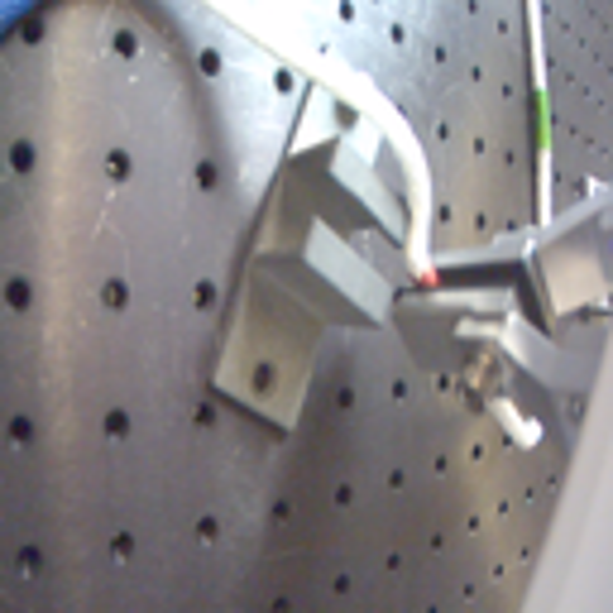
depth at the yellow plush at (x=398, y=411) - Not in frame
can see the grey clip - Y
